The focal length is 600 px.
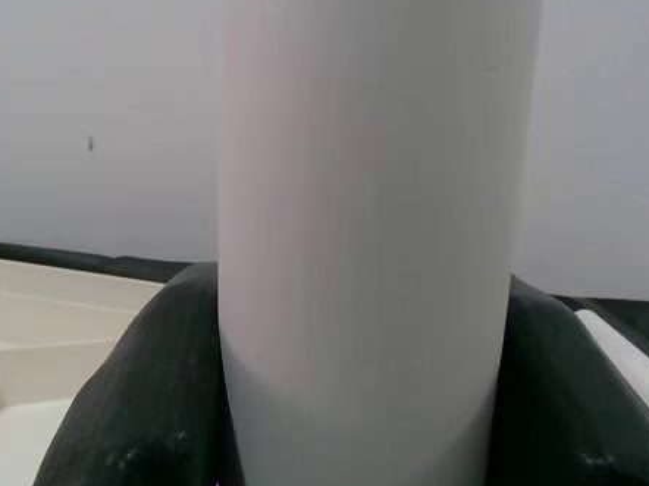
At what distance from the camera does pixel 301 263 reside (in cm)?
6.0

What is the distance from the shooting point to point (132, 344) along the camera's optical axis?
0.07 m

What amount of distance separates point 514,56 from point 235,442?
0.170 ft

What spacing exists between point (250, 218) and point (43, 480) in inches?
1.31

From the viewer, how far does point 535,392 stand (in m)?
0.06

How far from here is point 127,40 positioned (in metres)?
0.48

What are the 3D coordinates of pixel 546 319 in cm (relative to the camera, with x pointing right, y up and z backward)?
(2.6, -0.9, -7.1)

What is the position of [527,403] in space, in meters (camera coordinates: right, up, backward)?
(0.022, -0.017, -0.065)

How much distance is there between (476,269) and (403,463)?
0.073 ft

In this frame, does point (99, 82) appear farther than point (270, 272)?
Yes

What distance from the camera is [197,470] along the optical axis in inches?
2.25

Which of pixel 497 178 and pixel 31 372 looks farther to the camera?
pixel 31 372

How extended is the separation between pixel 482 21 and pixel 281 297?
0.111 ft

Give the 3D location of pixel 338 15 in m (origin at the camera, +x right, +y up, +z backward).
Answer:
(0.001, 0.022, -0.056)

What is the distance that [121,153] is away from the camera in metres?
0.51

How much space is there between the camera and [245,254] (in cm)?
6.4

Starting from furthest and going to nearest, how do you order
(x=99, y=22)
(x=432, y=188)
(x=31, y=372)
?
(x=99, y=22) > (x=31, y=372) > (x=432, y=188)

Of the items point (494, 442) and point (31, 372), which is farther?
point (31, 372)

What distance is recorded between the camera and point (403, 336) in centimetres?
6.1

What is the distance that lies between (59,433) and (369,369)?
0.106 feet

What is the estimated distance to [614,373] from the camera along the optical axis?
0.215ft

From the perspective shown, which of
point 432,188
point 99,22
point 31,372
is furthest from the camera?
point 99,22
